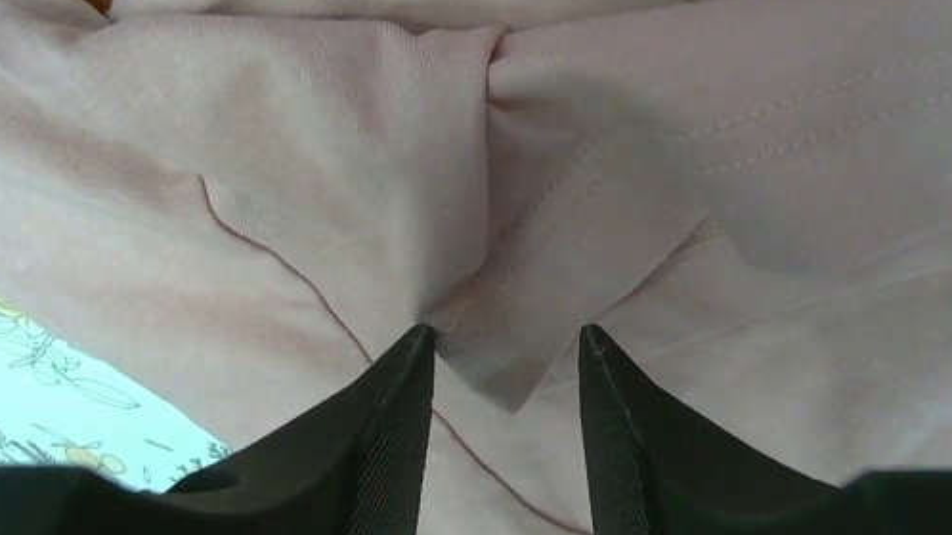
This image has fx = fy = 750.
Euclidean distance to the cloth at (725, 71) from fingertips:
0.067 m
